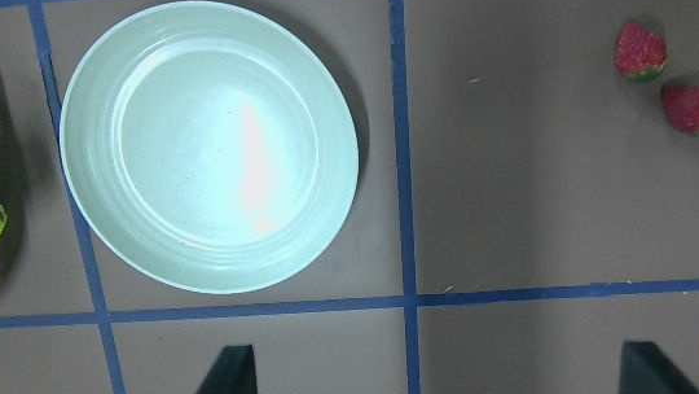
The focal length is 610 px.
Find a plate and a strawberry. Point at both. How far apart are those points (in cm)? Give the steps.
Plate: at (209, 139), depth ≈ 42.1 cm
Strawberry: at (640, 57), depth ≈ 38.2 cm
Offset in the image plane ≈ 28.8 cm
Depth offset = 42.1 - 38.2 = 3.9 cm
Total distance = √(offset in the image plane² + depth offset²) = √(28.8² + 3.9²) = 29.1 cm
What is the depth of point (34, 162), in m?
0.431
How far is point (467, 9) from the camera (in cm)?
39.9
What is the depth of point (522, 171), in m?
0.434
